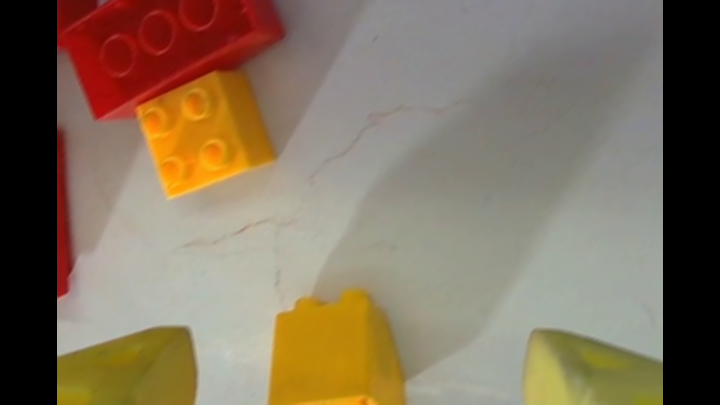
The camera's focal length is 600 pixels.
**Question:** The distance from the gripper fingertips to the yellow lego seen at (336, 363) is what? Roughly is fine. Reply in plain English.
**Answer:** Roughly 8 cm.

